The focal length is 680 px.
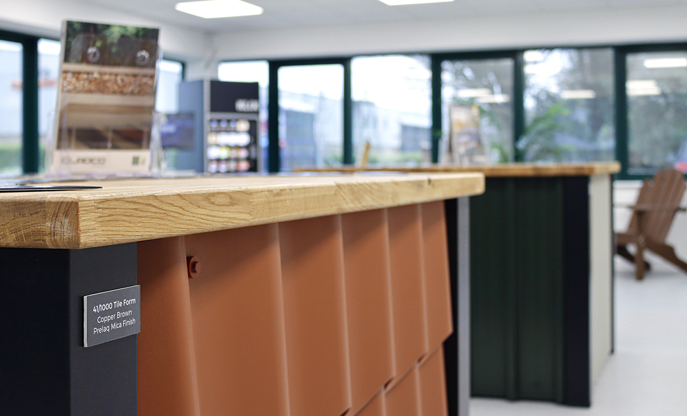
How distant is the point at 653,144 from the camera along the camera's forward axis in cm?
814

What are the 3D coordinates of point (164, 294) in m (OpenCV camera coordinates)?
(-0.18, 0.09, 0.67)

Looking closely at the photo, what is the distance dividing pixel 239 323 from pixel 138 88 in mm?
1550

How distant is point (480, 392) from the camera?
286 centimetres

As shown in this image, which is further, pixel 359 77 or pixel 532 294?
pixel 359 77

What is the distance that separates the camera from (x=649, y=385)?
3.05m

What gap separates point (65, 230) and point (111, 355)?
14 cm

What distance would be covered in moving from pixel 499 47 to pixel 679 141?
2.38 metres

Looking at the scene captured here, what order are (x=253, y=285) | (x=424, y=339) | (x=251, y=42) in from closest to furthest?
(x=253, y=285) < (x=424, y=339) < (x=251, y=42)

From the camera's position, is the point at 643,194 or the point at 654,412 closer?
the point at 654,412

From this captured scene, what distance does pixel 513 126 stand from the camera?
8516 mm

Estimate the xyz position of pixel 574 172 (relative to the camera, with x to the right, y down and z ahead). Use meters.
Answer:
(0.92, -0.14, 2.71)

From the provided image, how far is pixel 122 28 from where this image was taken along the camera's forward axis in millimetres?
2160

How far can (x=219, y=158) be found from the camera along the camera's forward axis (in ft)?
27.8

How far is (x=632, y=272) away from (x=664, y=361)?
3.57m

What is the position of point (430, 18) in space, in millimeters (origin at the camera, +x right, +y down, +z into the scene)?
(1060, -2307, 8281)

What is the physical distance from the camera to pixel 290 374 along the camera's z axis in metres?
0.94

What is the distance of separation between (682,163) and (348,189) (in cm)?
808

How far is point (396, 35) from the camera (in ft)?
27.7

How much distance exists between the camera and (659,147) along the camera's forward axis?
812cm

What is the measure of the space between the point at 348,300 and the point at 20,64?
7.20 meters

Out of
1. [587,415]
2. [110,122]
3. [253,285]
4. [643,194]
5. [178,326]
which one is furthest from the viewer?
[643,194]

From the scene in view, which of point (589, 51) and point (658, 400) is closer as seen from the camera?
point (658, 400)
